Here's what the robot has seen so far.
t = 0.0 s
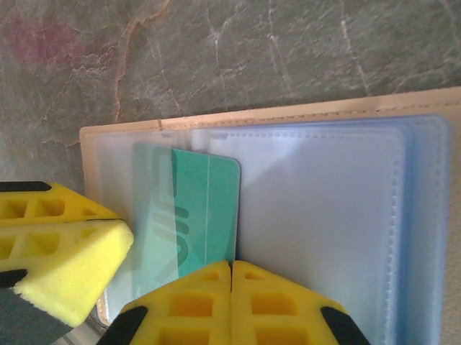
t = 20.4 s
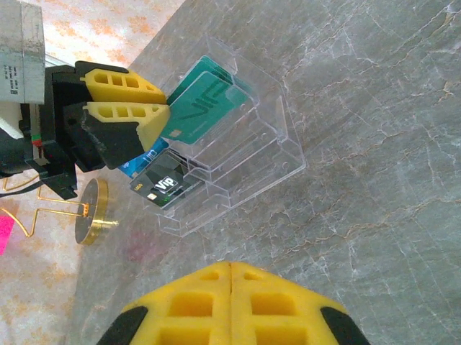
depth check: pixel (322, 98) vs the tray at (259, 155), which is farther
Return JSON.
{"estimate": "tray at (259, 155)"}

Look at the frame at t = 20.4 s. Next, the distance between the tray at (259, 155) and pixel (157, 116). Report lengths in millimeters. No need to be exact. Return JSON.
{"estimate_mm": 114}

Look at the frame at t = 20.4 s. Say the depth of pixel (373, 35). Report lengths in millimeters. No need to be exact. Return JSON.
{"estimate_mm": 226}

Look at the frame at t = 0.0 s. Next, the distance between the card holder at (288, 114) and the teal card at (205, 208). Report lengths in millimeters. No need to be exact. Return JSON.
{"estimate_mm": 42}

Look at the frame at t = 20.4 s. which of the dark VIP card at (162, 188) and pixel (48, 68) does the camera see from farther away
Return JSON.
{"estimate": "dark VIP card at (162, 188)"}

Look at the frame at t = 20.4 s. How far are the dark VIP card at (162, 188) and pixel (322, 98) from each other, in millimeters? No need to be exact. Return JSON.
{"estimate_mm": 199}

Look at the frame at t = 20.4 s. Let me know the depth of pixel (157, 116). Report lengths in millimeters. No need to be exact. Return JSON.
{"estimate_mm": 221}

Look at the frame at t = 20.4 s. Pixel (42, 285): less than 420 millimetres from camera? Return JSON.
{"estimate": false}

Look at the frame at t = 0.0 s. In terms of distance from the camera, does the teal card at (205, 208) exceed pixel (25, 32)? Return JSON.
{"estimate": false}

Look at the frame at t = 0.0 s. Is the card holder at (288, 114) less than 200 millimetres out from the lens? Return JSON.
{"estimate": true}

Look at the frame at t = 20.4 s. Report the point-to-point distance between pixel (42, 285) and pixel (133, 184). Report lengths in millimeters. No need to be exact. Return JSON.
{"estimate_mm": 545}

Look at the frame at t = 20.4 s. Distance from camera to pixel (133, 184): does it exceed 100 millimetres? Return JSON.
{"estimate": true}

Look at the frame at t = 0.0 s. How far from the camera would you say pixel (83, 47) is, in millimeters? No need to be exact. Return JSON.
{"estimate_mm": 139}

